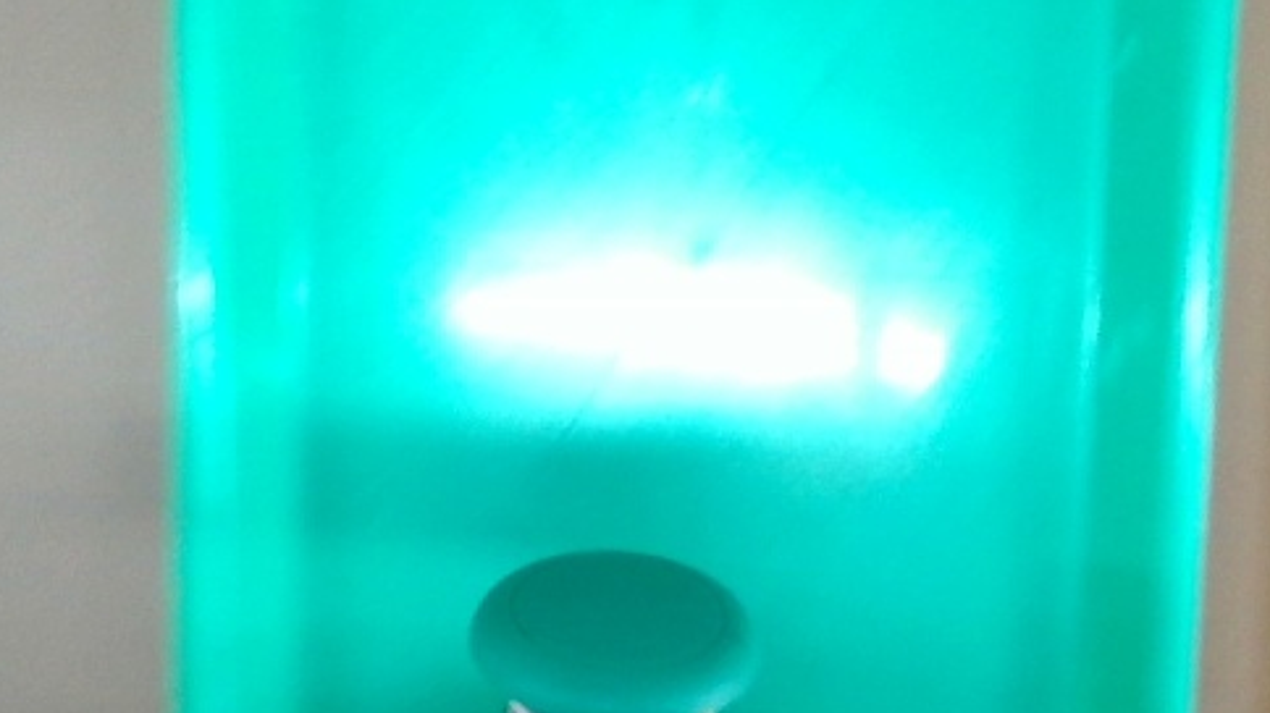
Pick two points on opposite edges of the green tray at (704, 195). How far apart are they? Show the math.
Physical size ≈ 25.2 cm
Edge pixels: (179, 370), (1210, 370)
Apparent size = 1210 - 179 = 1031 px
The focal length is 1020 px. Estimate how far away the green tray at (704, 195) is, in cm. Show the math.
Distance from the camera = focal length · physical size / apparent size = 1020 · 25.2 / 1031 = 24.9 cm
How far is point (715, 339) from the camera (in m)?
0.27
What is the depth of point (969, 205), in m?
0.27
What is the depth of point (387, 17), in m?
0.26
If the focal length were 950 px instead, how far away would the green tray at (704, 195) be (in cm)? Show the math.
Distance from the camera = focal length · physical size / apparent size = 950 · 25.2 / 1031 = 23.2 cm
